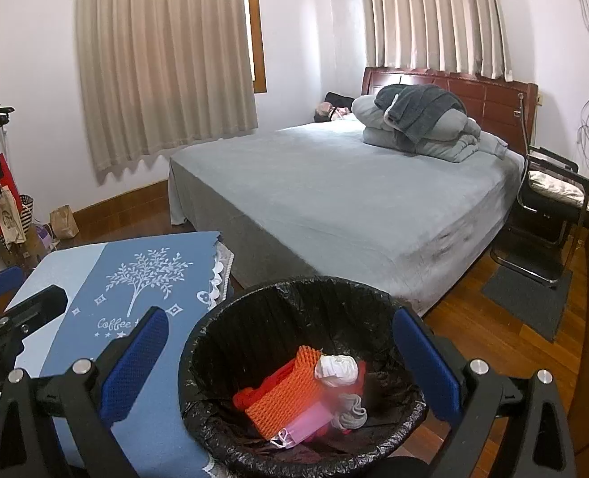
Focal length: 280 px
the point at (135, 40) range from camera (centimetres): 146
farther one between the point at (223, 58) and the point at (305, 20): point at (305, 20)
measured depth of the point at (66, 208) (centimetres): 168
